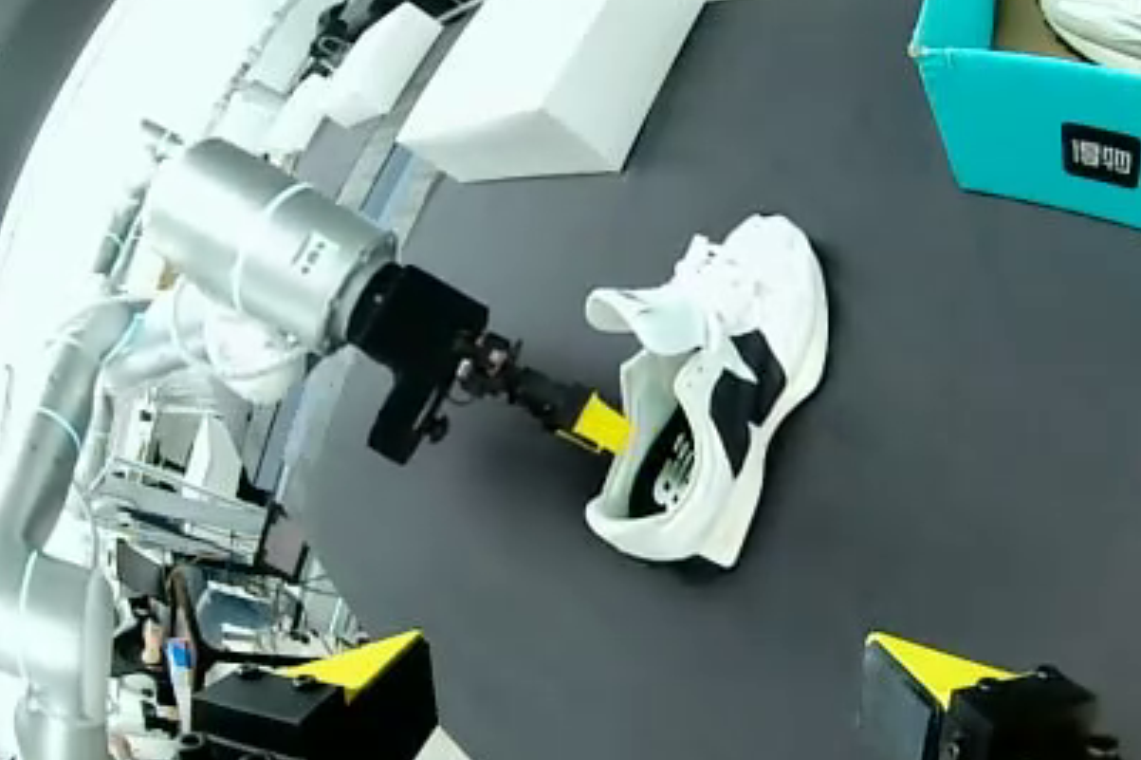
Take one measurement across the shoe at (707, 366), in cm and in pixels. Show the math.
Physical size ≈ 24.2 cm
Edge pixels: (707, 243), (707, 559)
Size in the image = 559 - 243 = 316 px
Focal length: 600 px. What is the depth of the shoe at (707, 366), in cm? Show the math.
Distance = focal length · physical size / size in the image = 600 · 24.2 / 316 = 45.9 cm
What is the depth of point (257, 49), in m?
2.631
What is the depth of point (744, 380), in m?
0.412
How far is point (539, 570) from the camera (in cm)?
57.3
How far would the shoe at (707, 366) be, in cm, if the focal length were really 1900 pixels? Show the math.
Distance = focal length · physical size / size in the image = 1900 · 24.2 / 316 = 145.5 cm
